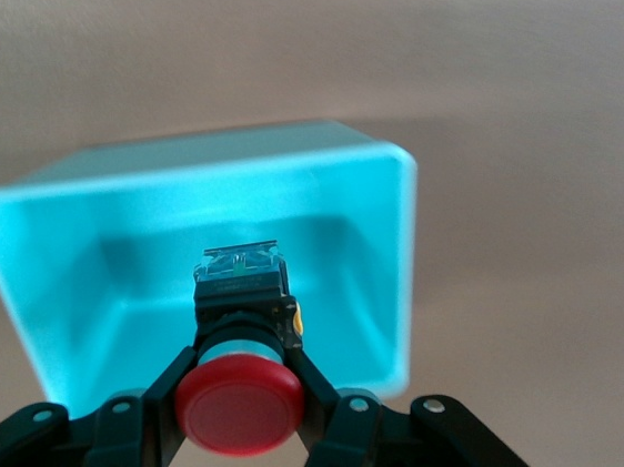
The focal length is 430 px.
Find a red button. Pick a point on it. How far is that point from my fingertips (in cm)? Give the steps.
Where the fingertips would meet: at (245, 368), depth ~ 16.4 cm
Red button: at (240, 400), depth ~ 12.0 cm
Ahead = object depth - fingertip depth = 12.0 - 16.4 = -4.4 cm
Right of the fingertips ~ 0.1 cm
Down from the fingertips ~ -0.8 cm
Total distance = sqrt(ahead**2 + right**2 + down**2) = sqrt((-4.4)**2 + 0.1**2 + (-0.8)**2) = 4.5 cm
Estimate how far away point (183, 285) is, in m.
0.236
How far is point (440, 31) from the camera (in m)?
0.192
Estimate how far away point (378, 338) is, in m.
0.191
